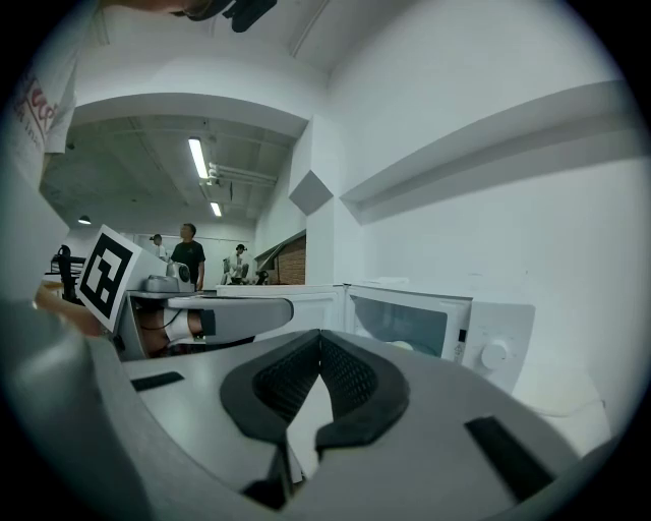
Input: Now determine: the spot at (222, 150) or the spot at (433, 211), which is farther from the camera? Tell me briefly.
Output: The spot at (222, 150) lies farther out.
Input: What's the additional depth of the spot at (237, 212) compared with the spot at (414, 146)? [millimeters] Tell me briefly.
Output: 4453 millimetres more distance.
Input: the spot at (356, 292) further from lens than the spot at (452, 357)
Output: Yes.
